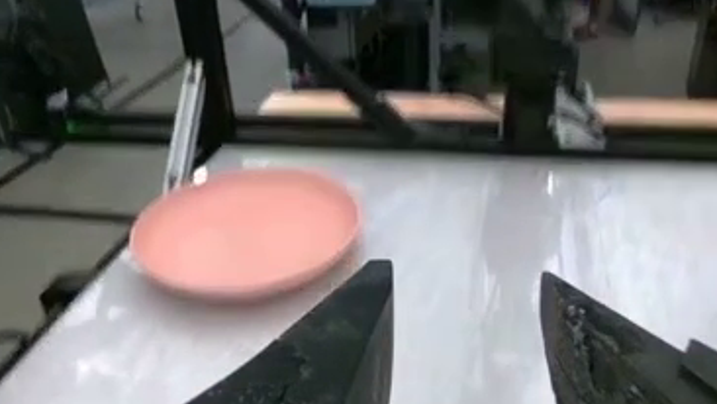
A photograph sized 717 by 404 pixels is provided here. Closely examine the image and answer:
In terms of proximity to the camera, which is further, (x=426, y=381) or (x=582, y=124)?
(x=582, y=124)

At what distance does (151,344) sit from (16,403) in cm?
8.9

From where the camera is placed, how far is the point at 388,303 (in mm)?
91

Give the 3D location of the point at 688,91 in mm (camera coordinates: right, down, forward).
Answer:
(1530, -512, 2818)

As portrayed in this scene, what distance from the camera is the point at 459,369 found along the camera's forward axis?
430 mm

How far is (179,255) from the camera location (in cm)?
55.4

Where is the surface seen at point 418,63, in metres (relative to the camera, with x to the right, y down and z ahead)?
(0.274, -0.627, 2.838)

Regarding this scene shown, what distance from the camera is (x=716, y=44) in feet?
8.688

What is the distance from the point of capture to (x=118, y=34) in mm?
3860

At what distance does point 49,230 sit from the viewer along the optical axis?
224.1 centimetres

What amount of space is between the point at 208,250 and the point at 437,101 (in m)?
0.379

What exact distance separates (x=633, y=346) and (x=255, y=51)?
360.3 cm

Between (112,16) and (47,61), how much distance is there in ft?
11.945

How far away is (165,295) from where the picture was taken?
1.709 ft

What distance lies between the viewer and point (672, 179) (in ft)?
2.045

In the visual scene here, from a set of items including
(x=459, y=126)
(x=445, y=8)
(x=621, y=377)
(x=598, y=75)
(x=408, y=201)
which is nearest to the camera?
(x=621, y=377)

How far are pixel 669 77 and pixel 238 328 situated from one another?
300.6 cm

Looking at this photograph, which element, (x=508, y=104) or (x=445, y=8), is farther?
(x=508, y=104)

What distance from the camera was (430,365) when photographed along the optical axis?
43.5cm

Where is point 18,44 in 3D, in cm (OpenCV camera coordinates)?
(-37.7, -17.6, 71.7)

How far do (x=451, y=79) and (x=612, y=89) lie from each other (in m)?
0.760

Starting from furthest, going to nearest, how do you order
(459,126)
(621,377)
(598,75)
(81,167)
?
(598,75) > (81,167) > (459,126) > (621,377)

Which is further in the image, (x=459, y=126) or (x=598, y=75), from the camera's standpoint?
(x=598, y=75)
